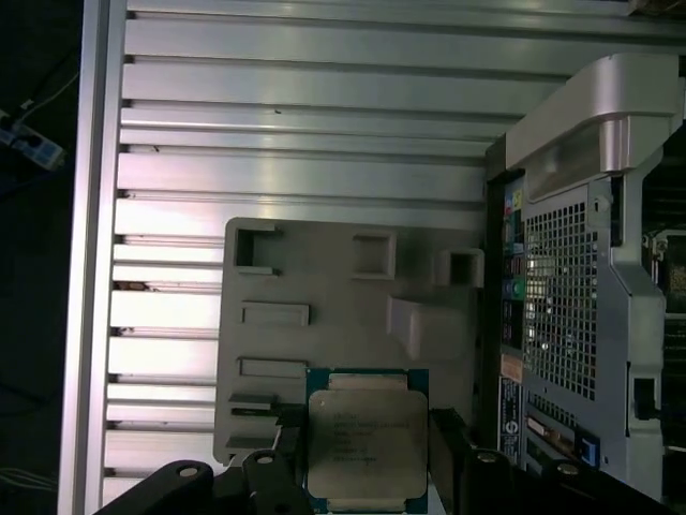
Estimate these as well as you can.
Question: What's the depth to pixel (443,339)?
Answer: 223 mm

Question: What's the depth to the chip @ (367,442)?
Answer: 146 mm

Question: What's the depth to pixel (56,147)?
Answer: 1151 mm

Question: What's the depth to pixel (131,162)?
Answer: 366 mm

Question: What's the depth to pixel (374,393)?
Answer: 148 mm

Question: What's the depth to pixel (41,187)?
Answer: 1154 mm

Question: At what distance from the camera does pixel (382,346) appear?
Answer: 360 mm

Question: Depth estimate for pixel (199,86), please.
Answer: 370 mm

